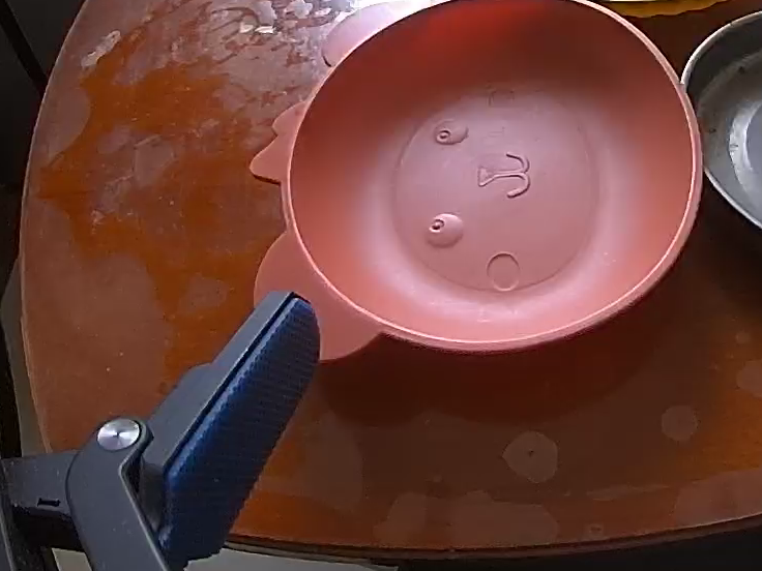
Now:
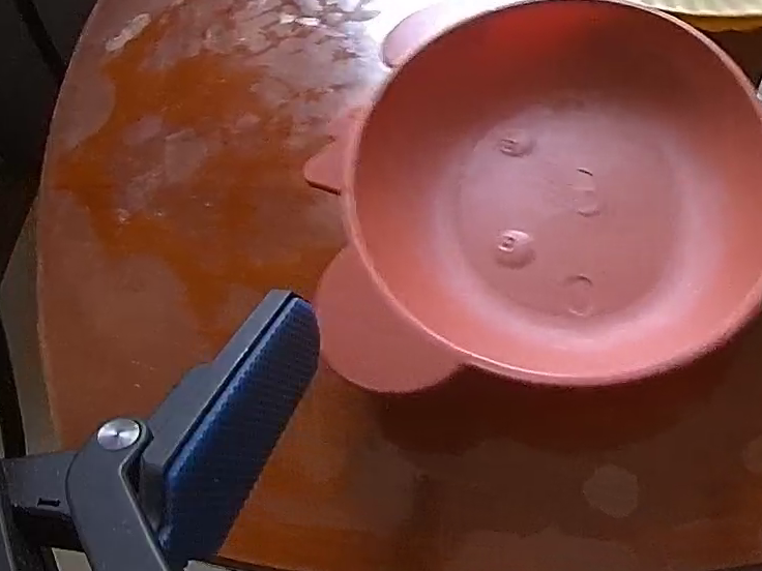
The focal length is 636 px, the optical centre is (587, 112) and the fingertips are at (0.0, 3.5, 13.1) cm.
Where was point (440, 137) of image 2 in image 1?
[378, 129]
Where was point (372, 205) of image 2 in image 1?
[309, 194]
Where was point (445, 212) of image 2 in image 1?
[381, 199]
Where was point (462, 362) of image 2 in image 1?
[382, 332]
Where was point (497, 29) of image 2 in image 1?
[431, 26]
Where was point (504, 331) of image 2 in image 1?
[431, 306]
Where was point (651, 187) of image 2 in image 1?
[575, 168]
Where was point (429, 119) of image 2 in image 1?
[367, 113]
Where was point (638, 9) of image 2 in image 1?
[565, 0]
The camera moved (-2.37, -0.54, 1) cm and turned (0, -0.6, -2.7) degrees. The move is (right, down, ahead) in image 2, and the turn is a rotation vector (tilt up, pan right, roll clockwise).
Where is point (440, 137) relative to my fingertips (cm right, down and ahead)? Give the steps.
Same point in image 1: (378, 129)
Lens distortion: too large to triangulate
Estimated depth: about 21.4 cm
Right of the camera = (x - centre x) * depth / focal length = (440 - 587) * 21.4 / 636 = -4.9 cm
Down from the camera = (y - centre y) * depth / focal length = (137 - 112) * 21.4 / 636 = 0.8 cm
Offset = (right, down, depth) - fingertips = (-4.9, 0.8, 21.4) - (0.0, 3.5, 13.1) = (-4.9, -2.7, 8.3) cm
Between the fingers? no
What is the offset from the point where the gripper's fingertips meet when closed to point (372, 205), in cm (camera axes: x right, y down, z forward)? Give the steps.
Same point in image 1: (309, 194)
Lens distortion: too large to triangulate
Estimated depth: about 17.8 cm
Right of the camera: about -6.3 cm
Down from the camera: about 2.7 cm
Offset = (right, down, depth) - fingertips = (-6.3, 2.7, 17.8) - (0.0, 3.5, 13.1) = (-6.3, -0.8, 4.7) cm
Between the fingers? no
